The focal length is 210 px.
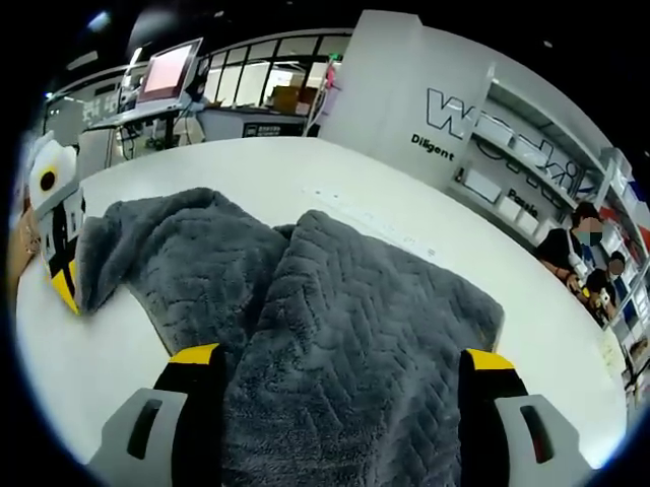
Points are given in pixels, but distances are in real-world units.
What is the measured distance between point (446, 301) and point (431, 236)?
20.5cm

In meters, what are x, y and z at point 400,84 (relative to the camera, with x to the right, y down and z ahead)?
(0.731, -1.950, 1.831)

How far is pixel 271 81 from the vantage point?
10.015ft

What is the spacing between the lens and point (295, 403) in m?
0.09

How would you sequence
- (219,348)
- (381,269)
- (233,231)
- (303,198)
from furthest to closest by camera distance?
(303,198) > (381,269) > (233,231) > (219,348)

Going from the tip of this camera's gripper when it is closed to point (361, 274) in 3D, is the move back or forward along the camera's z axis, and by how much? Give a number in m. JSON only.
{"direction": "forward", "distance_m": 0.048}

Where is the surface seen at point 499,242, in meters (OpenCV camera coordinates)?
(0.531, -0.035, 0.560)

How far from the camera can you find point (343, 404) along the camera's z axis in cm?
9.9

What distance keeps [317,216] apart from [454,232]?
40.7cm

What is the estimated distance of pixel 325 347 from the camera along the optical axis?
116 millimetres

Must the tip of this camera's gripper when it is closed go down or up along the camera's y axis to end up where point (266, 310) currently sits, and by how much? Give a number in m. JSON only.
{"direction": "up", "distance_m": 0.021}

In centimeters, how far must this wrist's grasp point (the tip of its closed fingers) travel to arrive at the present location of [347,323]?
1.4

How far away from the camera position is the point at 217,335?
0.11 metres

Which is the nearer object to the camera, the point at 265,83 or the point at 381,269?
the point at 381,269

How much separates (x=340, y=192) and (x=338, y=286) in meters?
0.32

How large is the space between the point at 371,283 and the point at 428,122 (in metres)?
2.54

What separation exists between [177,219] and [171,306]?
88 millimetres

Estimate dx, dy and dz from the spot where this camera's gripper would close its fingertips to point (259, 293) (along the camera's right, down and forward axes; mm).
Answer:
(-62, -29, 5)

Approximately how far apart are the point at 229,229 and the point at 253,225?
24 millimetres

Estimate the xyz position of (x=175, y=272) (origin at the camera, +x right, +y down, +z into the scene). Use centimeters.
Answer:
(-11.8, 1.4, 12.4)

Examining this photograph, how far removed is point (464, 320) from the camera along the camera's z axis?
0.684 feet

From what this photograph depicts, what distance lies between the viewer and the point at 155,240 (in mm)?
137

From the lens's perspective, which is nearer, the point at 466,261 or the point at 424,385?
the point at 424,385

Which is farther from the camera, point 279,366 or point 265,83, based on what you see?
point 265,83

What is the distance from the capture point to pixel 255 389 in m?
0.08

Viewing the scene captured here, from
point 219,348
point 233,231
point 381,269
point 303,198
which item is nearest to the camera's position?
point 219,348

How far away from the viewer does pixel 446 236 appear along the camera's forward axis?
0.43 m
